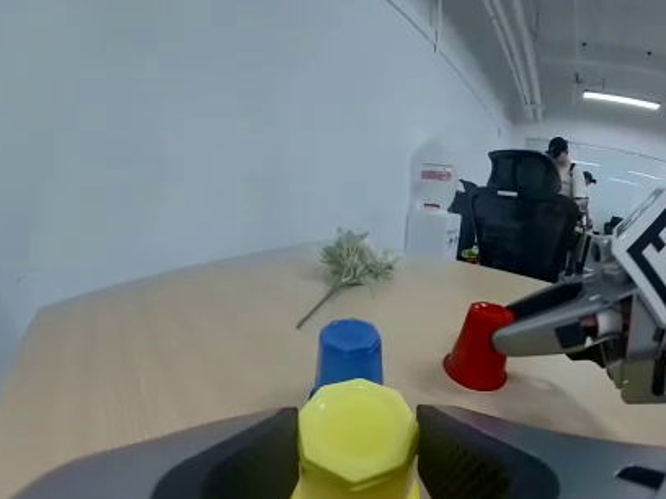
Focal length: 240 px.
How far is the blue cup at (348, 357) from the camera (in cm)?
18.2
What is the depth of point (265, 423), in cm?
7.3
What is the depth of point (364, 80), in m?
1.026
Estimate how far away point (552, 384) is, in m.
0.237
